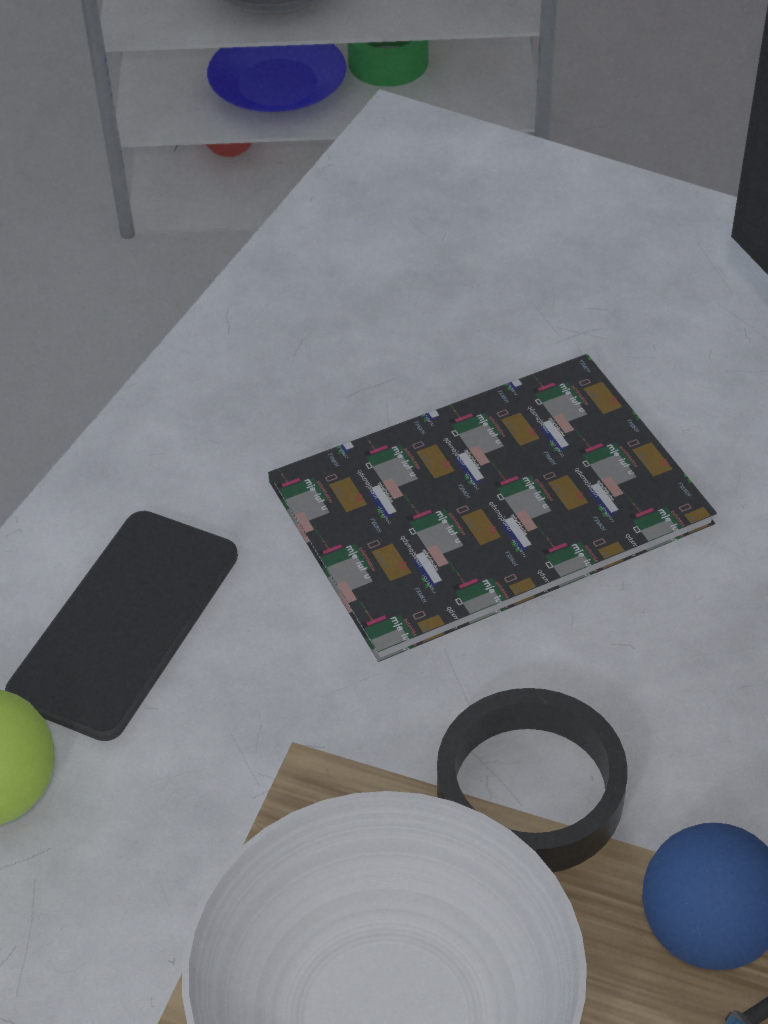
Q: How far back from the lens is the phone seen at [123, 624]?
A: Around 98.5 cm
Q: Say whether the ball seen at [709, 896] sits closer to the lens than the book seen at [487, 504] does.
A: Yes
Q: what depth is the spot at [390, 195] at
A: Around 122.9 cm
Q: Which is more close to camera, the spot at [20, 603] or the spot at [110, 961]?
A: The spot at [110, 961]
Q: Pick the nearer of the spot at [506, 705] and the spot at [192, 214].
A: The spot at [506, 705]
